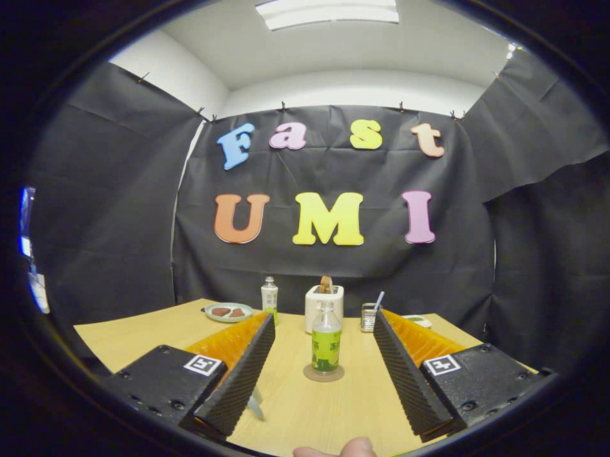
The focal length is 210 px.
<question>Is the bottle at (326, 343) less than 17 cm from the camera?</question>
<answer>no</answer>
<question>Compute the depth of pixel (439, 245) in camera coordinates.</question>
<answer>approximately 77.9 cm</answer>
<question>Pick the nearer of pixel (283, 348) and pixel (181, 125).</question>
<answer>pixel (283, 348)</answer>
